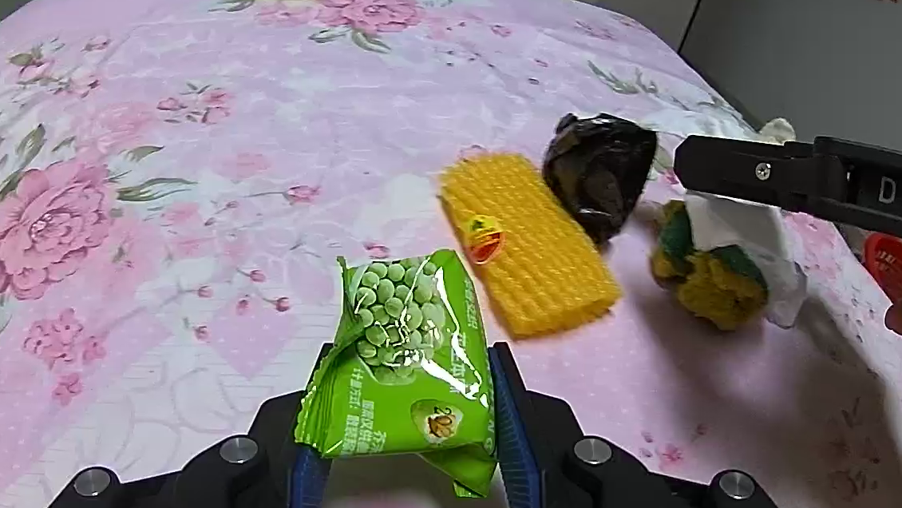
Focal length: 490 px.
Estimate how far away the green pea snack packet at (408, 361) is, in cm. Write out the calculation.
Physical span ≈ 3.3 cm
Opposite edges: (334, 341), (493, 384)
Span in pixels = sqrt((493 - 334)^2 + (384 - 341)^2) = 165 px
Depth = focal length * physical span / span in pixels = 490 * 3.3 / 165 = 9.8 cm
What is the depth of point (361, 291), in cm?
10.9
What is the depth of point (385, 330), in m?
0.104
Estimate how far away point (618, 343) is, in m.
0.175
